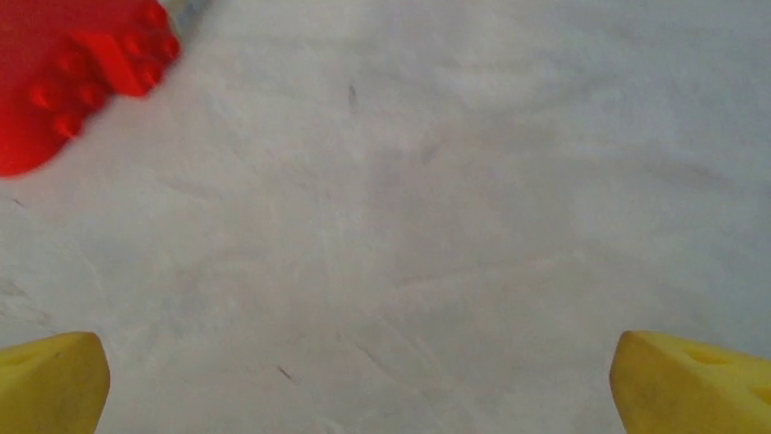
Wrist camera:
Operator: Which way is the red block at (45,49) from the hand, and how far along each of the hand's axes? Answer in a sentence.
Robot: Getting the fingertips onto the red block at (45,49) requires moving 11.2 cm left, 3.3 cm up and 11.2 cm forward.
